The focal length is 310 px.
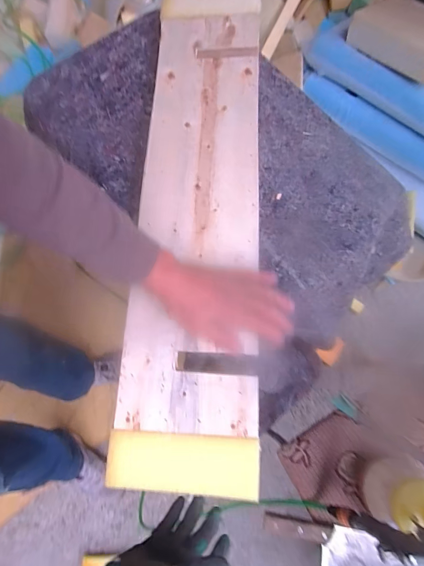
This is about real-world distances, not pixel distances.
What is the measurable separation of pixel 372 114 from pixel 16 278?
1371 mm

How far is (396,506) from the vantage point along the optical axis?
0.49 meters

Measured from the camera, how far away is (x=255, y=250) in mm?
502

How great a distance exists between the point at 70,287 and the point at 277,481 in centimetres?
96.8

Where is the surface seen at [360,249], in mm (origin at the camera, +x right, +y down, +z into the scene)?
(245, -56, 517)

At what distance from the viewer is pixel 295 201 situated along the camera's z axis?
54.4 centimetres

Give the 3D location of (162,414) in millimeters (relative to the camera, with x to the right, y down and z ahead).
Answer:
(-70, 182, 439)

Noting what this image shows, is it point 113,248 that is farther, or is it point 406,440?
point 406,440

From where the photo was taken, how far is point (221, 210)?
0.52m

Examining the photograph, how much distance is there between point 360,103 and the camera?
1.03 meters

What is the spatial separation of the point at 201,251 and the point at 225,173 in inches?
5.82

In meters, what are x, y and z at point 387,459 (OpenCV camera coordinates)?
(0.344, 0.345, 0.627)

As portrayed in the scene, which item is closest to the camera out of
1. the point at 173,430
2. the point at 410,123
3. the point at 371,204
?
the point at 173,430

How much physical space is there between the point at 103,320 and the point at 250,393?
0.85m

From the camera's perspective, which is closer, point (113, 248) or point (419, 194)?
point (113, 248)

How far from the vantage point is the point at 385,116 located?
1.00 m

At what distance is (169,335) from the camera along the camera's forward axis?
467 mm

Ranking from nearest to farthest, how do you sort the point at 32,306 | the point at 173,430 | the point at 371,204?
1. the point at 173,430
2. the point at 371,204
3. the point at 32,306

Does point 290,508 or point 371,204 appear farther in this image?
point 290,508

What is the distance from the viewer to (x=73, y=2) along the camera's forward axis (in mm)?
1522

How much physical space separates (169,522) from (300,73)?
1313 mm

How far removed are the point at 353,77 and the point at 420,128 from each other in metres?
0.27

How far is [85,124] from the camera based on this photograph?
63.1 cm
